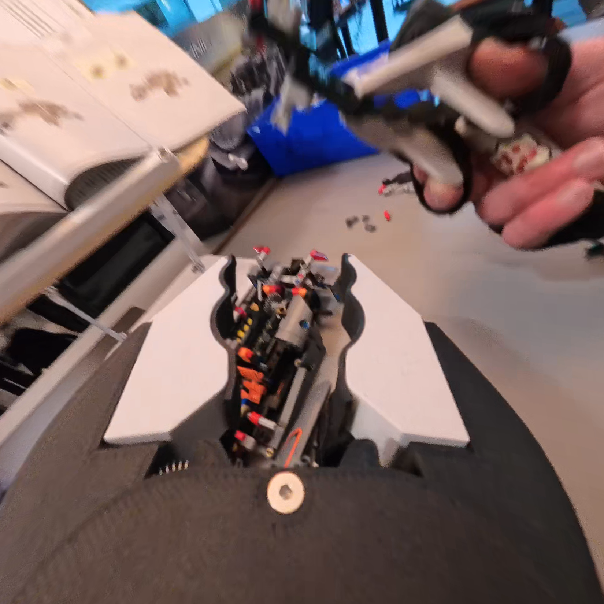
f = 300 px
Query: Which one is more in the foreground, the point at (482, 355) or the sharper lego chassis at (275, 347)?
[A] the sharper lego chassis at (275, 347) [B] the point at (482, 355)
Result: B
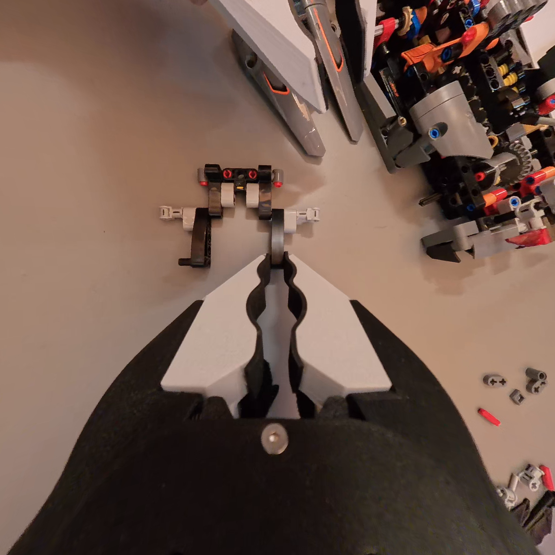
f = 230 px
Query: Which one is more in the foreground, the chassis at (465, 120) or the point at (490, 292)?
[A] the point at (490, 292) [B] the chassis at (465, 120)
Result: B
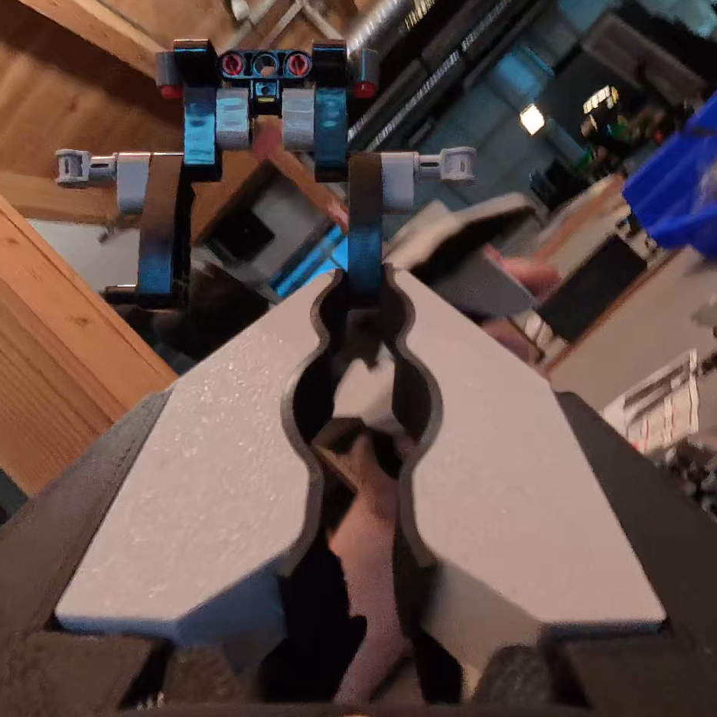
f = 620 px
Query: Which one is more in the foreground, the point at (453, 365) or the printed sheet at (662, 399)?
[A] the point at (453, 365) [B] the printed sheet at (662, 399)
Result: A
